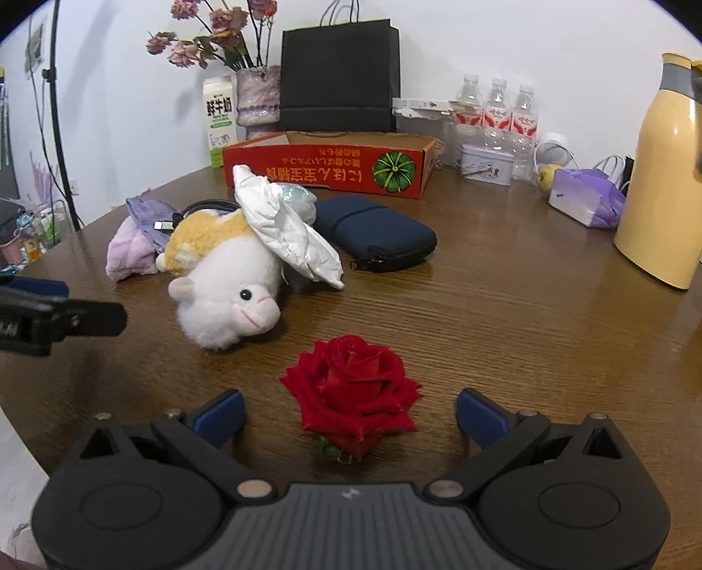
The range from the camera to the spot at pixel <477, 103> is 55.0 cm.
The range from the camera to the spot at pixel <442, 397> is 16.3 cm.
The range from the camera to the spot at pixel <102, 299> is 23.7 cm.
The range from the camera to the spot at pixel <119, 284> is 25.6 cm.
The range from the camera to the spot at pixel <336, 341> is 14.2 cm.
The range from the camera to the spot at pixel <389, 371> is 13.7 cm.
